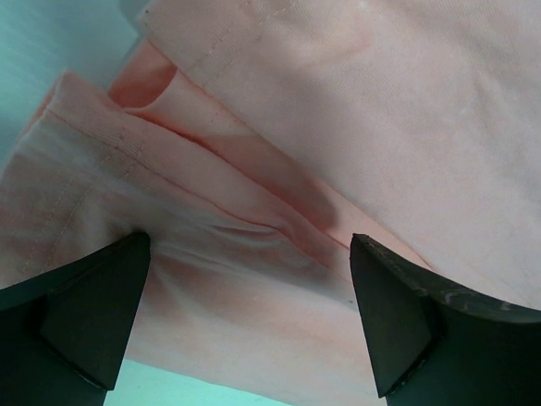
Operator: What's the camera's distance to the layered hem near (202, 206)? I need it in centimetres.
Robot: approx. 13.7 centimetres
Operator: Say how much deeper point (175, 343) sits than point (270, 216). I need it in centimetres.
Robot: approx. 2.8 centimetres
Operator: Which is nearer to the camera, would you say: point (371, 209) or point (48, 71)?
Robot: point (48, 71)
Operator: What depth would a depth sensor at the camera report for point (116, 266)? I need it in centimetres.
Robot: approx. 11.7 centimetres
